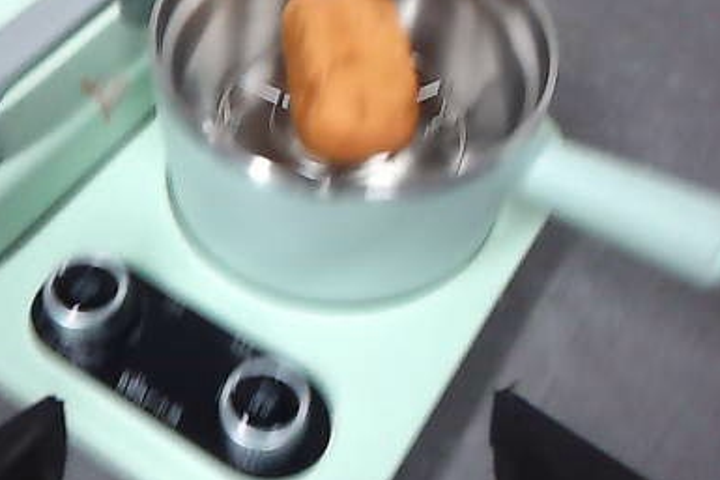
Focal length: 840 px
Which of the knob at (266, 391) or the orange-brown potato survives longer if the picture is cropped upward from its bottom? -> the orange-brown potato
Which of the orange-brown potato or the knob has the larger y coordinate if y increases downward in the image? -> the knob
